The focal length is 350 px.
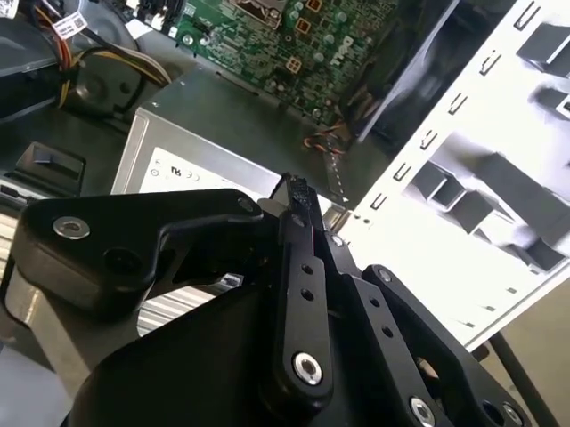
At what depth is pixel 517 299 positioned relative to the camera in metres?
0.490

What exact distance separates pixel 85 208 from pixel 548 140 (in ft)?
1.407

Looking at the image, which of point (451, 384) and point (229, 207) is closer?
point (451, 384)

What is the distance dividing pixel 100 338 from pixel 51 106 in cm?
31.7

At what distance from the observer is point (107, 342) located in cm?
6.4

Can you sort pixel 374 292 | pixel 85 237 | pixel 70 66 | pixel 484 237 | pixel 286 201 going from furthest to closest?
pixel 484 237
pixel 70 66
pixel 286 201
pixel 374 292
pixel 85 237

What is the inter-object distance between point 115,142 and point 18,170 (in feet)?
0.430

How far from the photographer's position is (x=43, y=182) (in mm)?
221

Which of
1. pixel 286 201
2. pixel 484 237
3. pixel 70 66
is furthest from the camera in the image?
pixel 484 237

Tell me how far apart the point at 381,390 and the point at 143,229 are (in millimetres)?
60

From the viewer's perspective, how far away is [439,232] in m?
0.430

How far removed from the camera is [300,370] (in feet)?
0.203

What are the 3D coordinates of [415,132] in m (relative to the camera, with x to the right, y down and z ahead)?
(0.070, -0.043, 0.187)

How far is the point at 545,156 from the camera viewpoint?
0.367 metres

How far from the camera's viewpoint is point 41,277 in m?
0.066

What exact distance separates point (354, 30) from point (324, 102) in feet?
0.216

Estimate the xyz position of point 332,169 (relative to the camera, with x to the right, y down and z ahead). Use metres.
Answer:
(0.038, -0.033, 0.273)

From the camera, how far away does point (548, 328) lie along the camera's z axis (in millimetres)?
1738

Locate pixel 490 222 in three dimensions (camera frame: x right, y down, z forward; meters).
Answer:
(0.243, 0.012, 0.412)

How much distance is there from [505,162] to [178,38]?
13.22 inches

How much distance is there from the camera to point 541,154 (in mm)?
366

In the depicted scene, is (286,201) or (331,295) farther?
(286,201)

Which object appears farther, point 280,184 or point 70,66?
point 70,66
